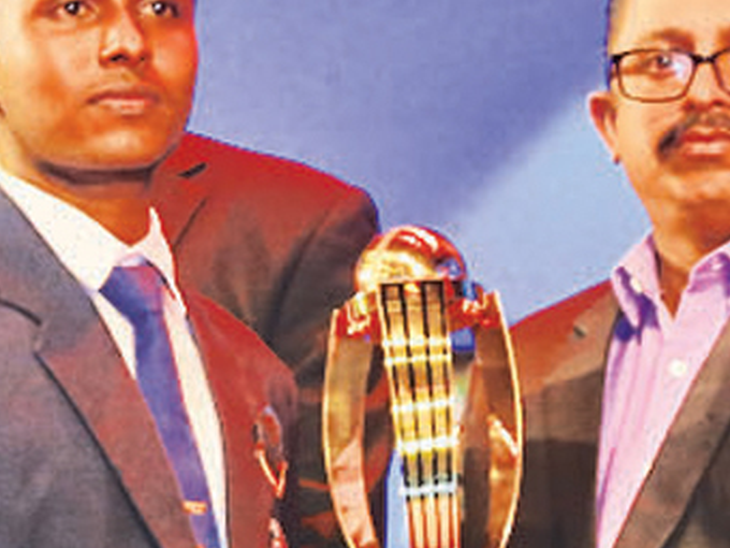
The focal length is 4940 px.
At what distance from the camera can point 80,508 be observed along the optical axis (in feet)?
20.0

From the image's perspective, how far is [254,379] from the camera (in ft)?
21.0

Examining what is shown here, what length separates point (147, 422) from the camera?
6.19 m

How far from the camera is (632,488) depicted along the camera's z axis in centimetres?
614

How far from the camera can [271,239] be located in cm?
661

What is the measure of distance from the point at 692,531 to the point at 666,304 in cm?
34

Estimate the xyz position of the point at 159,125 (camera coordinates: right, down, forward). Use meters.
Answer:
(-0.27, -0.19, 6.42)

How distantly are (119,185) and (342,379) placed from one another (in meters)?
0.67

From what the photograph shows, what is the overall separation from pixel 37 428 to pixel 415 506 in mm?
659

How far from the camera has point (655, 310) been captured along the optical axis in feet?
20.5

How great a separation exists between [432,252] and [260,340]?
0.78m

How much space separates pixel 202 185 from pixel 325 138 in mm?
177

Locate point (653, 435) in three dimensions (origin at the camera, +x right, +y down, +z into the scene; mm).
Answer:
(359, 200, 6141)

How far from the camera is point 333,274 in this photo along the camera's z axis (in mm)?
6574

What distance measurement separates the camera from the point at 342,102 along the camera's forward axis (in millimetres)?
6667

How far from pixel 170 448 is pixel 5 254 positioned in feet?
1.06

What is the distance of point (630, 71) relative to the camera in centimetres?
630

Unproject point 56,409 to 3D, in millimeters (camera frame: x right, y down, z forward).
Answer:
(-383, 168, 6143)
